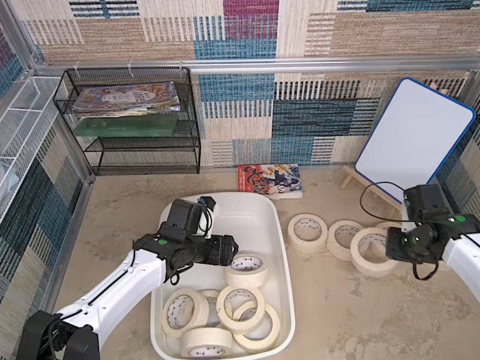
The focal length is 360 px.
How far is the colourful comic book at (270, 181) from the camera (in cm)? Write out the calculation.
Opposite edges: (237, 181), (302, 181)
Actual size ≈ 21.1 cm
Apparent size = 302 - 237 = 65 px
Distance = focal length × actual size / apparent size = 360 × 21.1 / 65 = 116.9 cm
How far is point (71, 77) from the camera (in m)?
0.959
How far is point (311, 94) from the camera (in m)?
1.071
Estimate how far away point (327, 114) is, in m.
1.131
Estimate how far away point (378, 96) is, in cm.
108.4
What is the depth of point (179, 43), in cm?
93.1
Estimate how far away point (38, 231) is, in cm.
98.7
